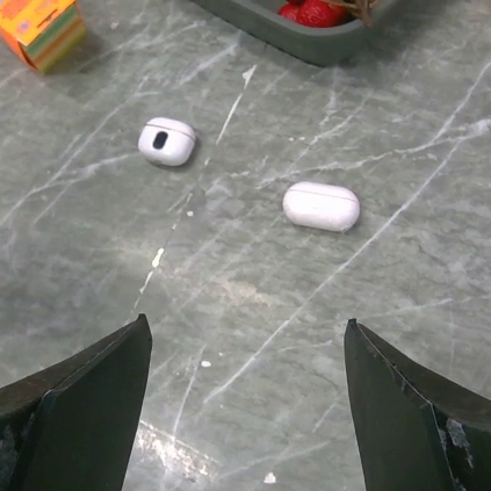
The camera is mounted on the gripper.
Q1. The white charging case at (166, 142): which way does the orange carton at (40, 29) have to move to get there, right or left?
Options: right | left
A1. right

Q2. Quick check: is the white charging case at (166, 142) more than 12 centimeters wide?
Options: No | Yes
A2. No

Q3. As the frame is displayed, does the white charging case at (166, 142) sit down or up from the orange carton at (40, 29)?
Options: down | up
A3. down

